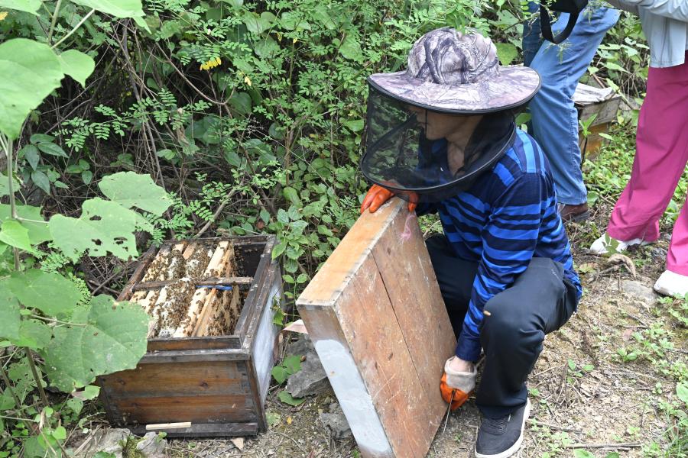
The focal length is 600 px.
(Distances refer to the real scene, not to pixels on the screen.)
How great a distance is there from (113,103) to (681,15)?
9.89 ft

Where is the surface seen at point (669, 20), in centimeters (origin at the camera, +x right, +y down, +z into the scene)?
(159, -102, 293)

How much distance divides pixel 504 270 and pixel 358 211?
1106 millimetres

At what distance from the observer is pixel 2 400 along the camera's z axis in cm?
228

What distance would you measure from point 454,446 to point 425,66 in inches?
57.9

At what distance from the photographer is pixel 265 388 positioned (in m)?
2.66

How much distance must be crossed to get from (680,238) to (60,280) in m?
3.01

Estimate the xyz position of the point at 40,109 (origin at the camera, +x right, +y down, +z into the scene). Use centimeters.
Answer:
(-168, -66, 331)

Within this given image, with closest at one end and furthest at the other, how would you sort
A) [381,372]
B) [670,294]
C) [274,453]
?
[381,372], [274,453], [670,294]

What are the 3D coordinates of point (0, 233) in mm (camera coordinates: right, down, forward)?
(-811, 12, 1416)

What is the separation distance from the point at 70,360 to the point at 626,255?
3016mm

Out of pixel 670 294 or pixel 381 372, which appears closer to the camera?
pixel 381 372

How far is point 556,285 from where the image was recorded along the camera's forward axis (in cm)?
222

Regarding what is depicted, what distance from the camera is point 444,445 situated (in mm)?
2391

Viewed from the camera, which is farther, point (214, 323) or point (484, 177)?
point (214, 323)

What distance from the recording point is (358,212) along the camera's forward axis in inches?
123

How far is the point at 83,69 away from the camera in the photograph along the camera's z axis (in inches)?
52.9

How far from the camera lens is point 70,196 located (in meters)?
3.34

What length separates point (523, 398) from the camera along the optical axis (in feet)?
7.64

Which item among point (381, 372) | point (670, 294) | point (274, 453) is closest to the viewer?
point (381, 372)

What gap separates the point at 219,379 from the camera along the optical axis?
7.96 feet

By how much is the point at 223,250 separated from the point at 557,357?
1682 mm
